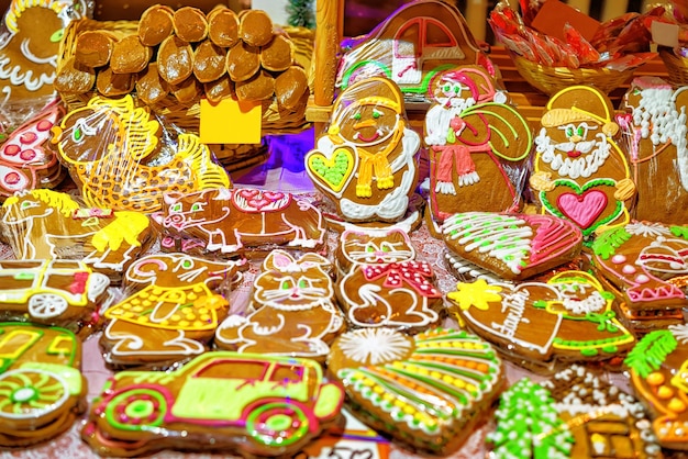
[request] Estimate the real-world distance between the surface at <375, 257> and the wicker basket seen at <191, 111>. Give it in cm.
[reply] 30.7 centimetres
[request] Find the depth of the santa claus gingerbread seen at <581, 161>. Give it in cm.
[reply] 105.4 centimetres
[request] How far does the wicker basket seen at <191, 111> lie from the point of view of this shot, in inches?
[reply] 44.6 inches
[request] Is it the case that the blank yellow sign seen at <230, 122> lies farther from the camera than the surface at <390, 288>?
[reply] Yes
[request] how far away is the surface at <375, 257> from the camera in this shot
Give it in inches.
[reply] 38.6 inches
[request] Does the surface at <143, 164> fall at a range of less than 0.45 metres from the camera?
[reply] No
